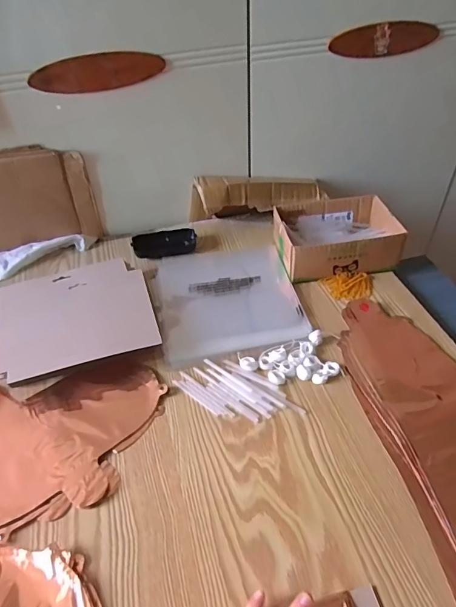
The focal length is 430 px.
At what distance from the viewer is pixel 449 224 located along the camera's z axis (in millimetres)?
1282

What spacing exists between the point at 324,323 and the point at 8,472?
441mm

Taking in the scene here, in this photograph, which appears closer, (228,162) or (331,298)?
(331,298)

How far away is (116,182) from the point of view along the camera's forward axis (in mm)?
767

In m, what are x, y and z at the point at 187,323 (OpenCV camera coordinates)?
(-0.060, 0.030, 0.636)

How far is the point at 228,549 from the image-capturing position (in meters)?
0.423

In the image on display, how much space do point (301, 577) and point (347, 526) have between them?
0.067 metres

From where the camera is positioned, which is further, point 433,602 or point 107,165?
point 107,165

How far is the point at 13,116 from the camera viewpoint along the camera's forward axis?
64.9 cm

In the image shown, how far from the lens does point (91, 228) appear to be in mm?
802

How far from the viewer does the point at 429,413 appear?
51.4 cm

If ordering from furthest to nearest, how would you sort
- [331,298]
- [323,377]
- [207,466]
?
1. [331,298]
2. [323,377]
3. [207,466]

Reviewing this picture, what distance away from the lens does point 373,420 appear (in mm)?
515

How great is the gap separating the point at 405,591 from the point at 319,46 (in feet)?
2.490

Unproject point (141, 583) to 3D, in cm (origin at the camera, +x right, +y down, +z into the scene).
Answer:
(-8.1, 26.3, 40.6)

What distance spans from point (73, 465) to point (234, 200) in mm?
514

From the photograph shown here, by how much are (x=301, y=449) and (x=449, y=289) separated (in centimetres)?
37.3

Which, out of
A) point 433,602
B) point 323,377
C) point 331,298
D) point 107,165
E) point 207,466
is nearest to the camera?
point 433,602

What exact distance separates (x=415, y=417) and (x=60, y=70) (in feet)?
2.219

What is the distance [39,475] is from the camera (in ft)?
1.567

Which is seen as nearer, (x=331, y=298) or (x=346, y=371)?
(x=346, y=371)

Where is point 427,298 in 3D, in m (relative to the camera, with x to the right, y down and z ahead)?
(0.316, -0.007, 0.686)

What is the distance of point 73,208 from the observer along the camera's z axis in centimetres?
78.1
